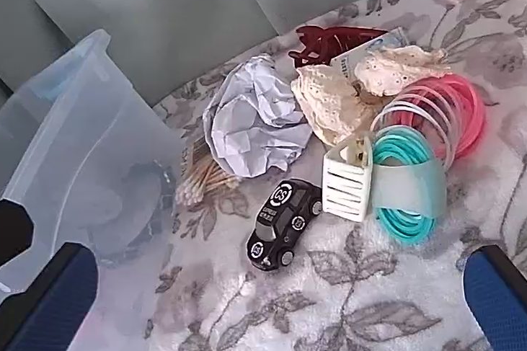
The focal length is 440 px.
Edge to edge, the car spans 3.5 centimetres.
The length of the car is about 7.3 centimetres.
